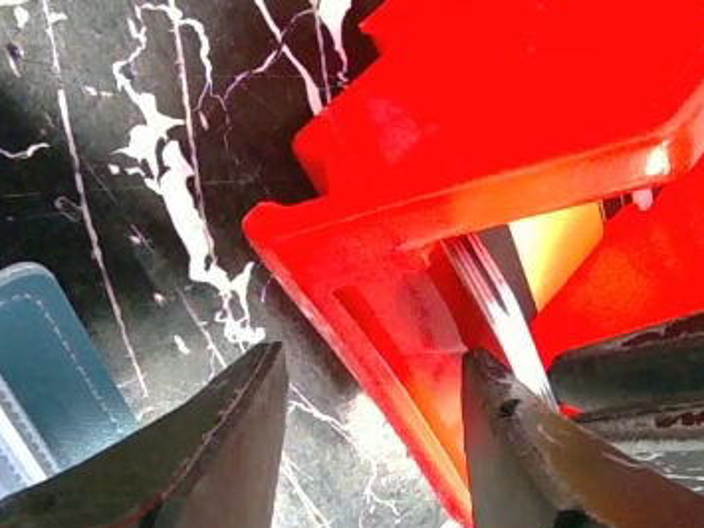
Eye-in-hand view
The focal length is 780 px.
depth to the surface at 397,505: 22.4 centimeters
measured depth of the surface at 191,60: 13.9 centimeters
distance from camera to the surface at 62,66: 12.4 centimeters
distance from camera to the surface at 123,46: 13.0 centimeters
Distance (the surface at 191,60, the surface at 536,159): 6.8 centimeters
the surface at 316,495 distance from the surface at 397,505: 3.5 centimeters
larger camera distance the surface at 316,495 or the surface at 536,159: the surface at 316,495
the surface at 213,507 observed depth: 8.3 centimeters
